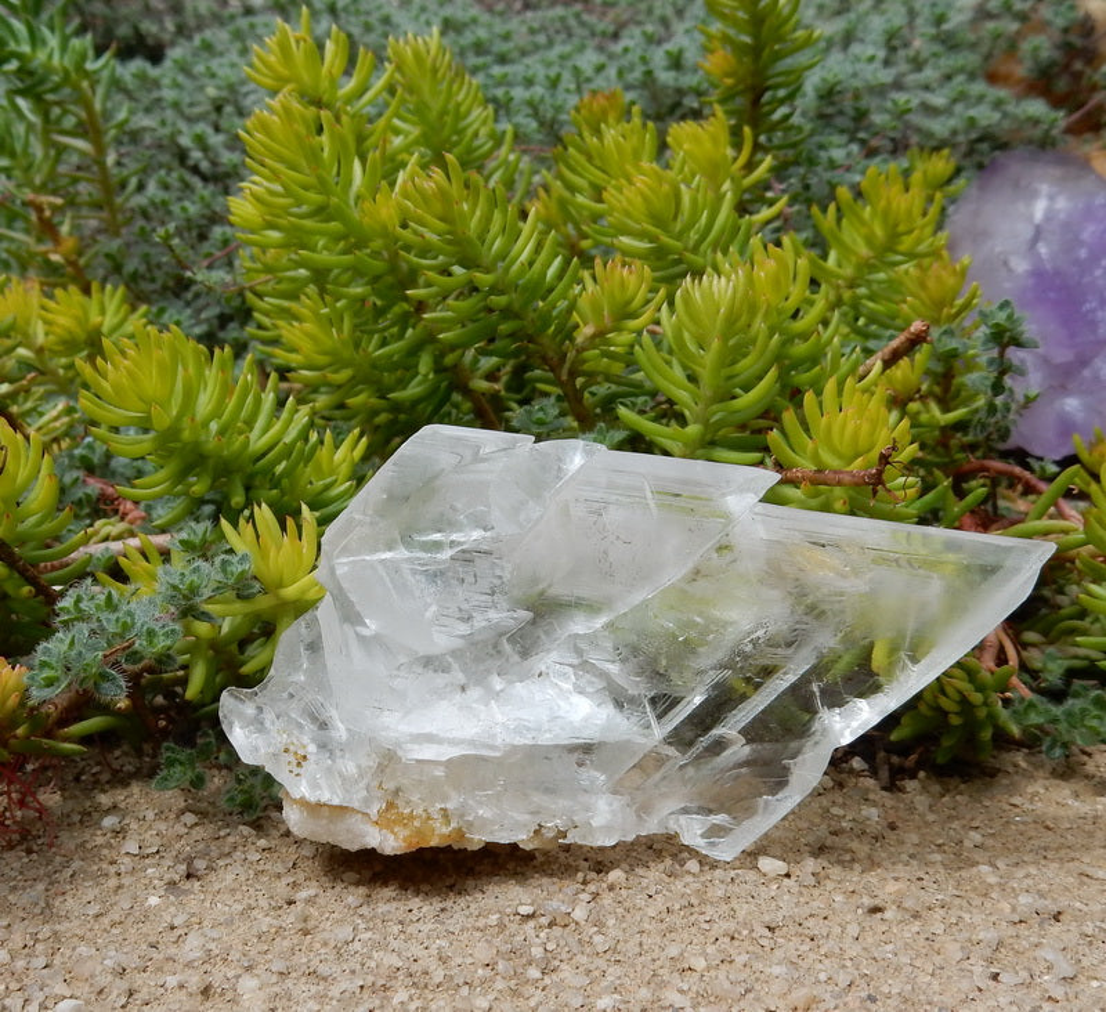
Depth reading at the plant stem seen at <896, 349>?
A. 23.2cm B. 41.6cm
=> A
If I'm looking through this camera, how far away is the brown twig seen at <109, 548>?
A. 44.8cm B. 12.2cm C. 6.4cm D. 23.4cm
=> D
How far should the jaws open to grab the plant stem seen at <896, 349>?
=> 0.3cm
